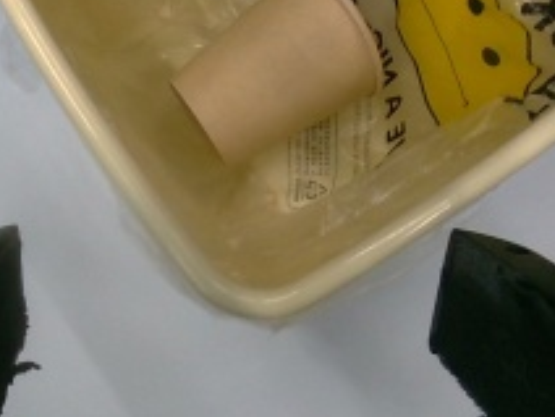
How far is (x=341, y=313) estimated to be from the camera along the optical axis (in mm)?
323

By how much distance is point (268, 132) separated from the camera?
0.873ft

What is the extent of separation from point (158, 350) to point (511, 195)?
21.7 cm

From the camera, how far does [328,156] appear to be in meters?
0.32

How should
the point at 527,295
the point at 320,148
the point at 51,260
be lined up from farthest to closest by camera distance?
1. the point at 320,148
2. the point at 51,260
3. the point at 527,295

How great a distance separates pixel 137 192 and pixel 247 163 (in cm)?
15.0

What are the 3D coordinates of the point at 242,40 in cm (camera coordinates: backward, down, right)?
(-25.7, -7.4, -1.7)

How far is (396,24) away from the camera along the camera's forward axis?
0.928 feet

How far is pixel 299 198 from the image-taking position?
318mm

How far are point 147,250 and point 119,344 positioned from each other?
0.05 m

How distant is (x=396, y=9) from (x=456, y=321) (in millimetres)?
211

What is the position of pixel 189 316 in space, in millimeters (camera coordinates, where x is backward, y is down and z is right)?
(-305, 58, -48)

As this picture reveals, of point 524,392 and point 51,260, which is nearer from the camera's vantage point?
point 524,392

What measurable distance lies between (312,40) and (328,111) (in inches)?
1.38

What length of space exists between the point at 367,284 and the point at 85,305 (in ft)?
0.51

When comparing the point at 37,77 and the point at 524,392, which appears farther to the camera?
the point at 37,77

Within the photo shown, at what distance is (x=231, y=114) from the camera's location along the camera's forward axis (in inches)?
10.08

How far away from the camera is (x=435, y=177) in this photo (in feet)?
0.66

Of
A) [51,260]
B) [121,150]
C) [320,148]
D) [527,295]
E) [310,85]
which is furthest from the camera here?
[320,148]

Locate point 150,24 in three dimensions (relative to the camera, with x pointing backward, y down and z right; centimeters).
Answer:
(-28.2, -9.2, -6.4)

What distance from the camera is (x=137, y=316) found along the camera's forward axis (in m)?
0.30

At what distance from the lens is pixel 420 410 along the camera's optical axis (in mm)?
328
